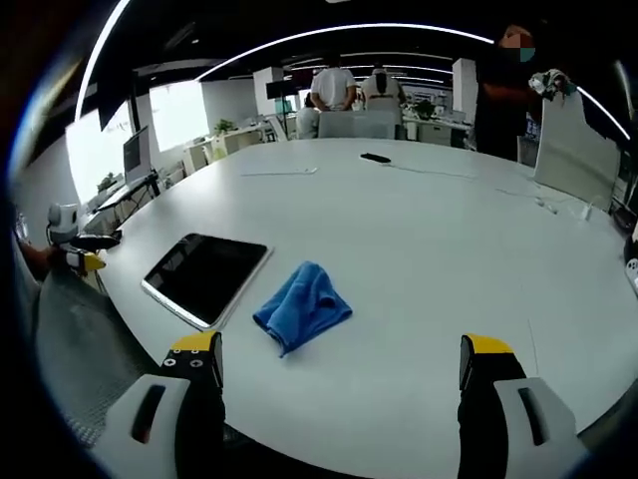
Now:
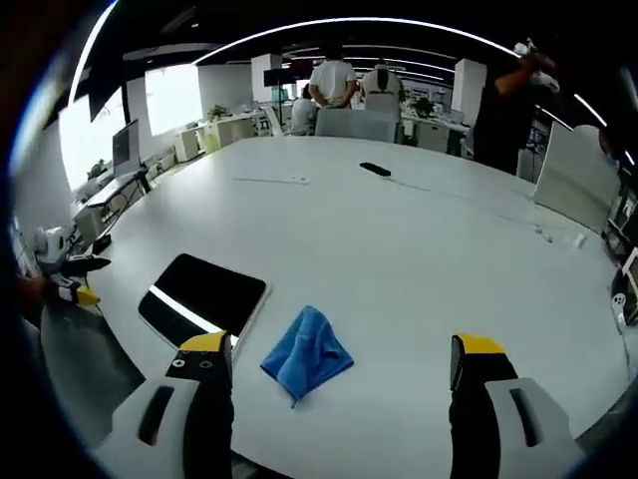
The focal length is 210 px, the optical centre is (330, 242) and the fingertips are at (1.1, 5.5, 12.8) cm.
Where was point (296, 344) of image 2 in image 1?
[291, 290]
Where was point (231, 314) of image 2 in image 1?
[231, 275]
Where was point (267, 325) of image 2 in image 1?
[265, 281]
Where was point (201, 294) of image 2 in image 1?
[205, 262]
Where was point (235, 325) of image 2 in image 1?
[234, 284]
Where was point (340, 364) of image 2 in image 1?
[337, 314]
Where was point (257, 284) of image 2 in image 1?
[258, 248]
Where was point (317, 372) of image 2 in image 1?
[311, 321]
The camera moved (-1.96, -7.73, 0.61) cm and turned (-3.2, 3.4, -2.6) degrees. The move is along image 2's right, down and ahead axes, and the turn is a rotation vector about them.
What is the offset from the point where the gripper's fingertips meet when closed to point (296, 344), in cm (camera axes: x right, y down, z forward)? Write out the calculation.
In image 1: (291, 290)
Lens distortion: too large to triangulate
Estimated depth ≈ 21.5 cm
Right of the camera ≈ -3.8 cm
Down from the camera ≈ 11.5 cm
From the fingertips = (right, down, depth) - fingertips = (-3.8, 11.5, 21.5) - (1.1, 5.5, 12.8) = (-4.9, 6.0, 8.7) cm
Is that point where the fingertips would close? no
